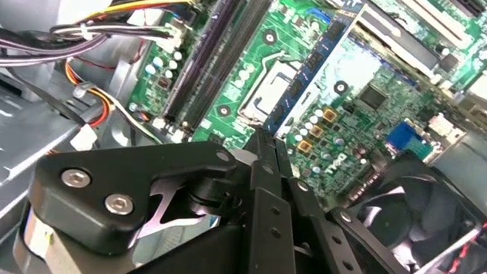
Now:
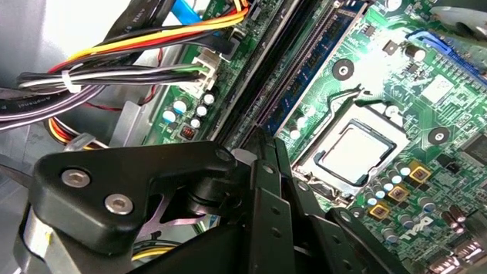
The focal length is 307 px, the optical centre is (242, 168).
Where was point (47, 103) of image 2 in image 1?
[69, 45]
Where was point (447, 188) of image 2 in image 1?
[352, 129]
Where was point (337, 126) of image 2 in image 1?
[268, 78]
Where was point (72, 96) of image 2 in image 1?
[85, 42]
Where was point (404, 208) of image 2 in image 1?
[324, 145]
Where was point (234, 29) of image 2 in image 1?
[194, 6]
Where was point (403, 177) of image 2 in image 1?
[318, 117]
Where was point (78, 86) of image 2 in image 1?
[91, 35]
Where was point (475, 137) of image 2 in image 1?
[365, 87]
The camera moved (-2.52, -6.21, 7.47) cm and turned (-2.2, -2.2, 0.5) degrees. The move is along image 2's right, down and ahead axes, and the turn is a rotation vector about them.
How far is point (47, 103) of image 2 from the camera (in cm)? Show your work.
In image 1: (69, 45)
Lens distortion: small
With the camera's turn undone = (69, 45) rotated by (2.2, 2.2, -0.5) degrees = (80, 35)
Disparity in y = 35 - 103 = -68 px
Pixels from centre = 35 - 168 = -133 px
Depth = (focal length × move down - pixels from centre × move ahead) / disparity = (307 × (-6.21) - (-133) × 7.47) / (-68) = (-1906.47 - (-993.51)) / (-68) = -912.96 / (-68) = 13.4 cm
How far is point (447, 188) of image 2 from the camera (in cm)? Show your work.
In image 1: (352, 129)
Lens distortion: small
With the camera's turn undone = (352, 129) rotated by (2.2, 2.2, -0.5) degrees = (366, 115)
Disparity in x = 366 - 447 = -81 px
Pixels from centre = 366 - 242 = 124 px
Depth = (focal length × move right - pixels from centre × move ahead) / disparity = (307 × (-2.52) - 124 × 7.47) / (-81) = (-773.64 - 926.28) / (-81) = -1699.92 / (-81) = 21.0 cm
